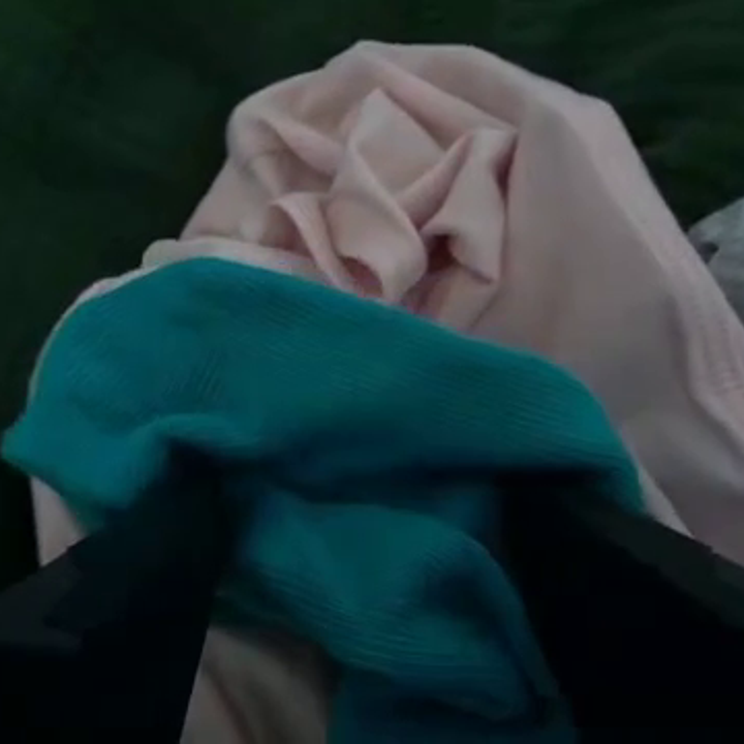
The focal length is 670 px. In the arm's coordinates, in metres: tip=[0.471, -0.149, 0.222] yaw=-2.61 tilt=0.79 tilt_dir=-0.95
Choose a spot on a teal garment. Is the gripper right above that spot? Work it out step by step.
Teal garment: at (313, 443)
Going straight down, the gripper lands at: (359, 488)
Error right in the image: about -0.007 m
Error up in the image: about 0.002 m
Image right, in the arm's axes = (cos(yaw), sin(yaw)) = (cos(-2.61), sin(-2.61)) = (-0.862, -0.507)
Image up, in the arm's axes = (-sin(yaw), cos(yaw)) = (0.507, -0.862)
Move = error right * image right + error up * image up = -0.007 * (-0.862, -0.507) + 0.002 * (0.507, -0.862) = (0.007, 0.002) m
Target = tip + move = (0.471, -0.149) + (0.007, 0.002) = (0.478, -0.147) m
Length of the move = sqrt(0.007^2 + 0.002^2) = 0.007 m
Lined up (within 0.02 m)? 0.007 < 0.02, so yes
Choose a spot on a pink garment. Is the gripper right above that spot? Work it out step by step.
Pink garment: at (457, 189)
Going straight down, the gripper lands at: (359, 488)
Error right in the image: about 0.020 m
Error up in the image: about 0.052 m
Image right, in the arm's axes = (cos(yaw), sin(yaw)) = (cos(-2.61), sin(-2.61)) = (-0.862, -0.507)
Image up, in the arm's axes = (-sin(yaw), cos(yaw)) = (0.507, -0.862)
Move = error right * image right + error up * image up = 0.020 * (-0.862, -0.507) + 0.052 * (0.507, -0.862) = (0.009, -0.055) m
Target = tip + move = (0.471, -0.149) + (0.009, -0.055) = (0.480, -0.204) m
Length of the move = sqrt(0.009^2 + (-0.055)^2) = 0.056 m
Lined up (within 0.02 m)? 0.056 >= 0.02, so no
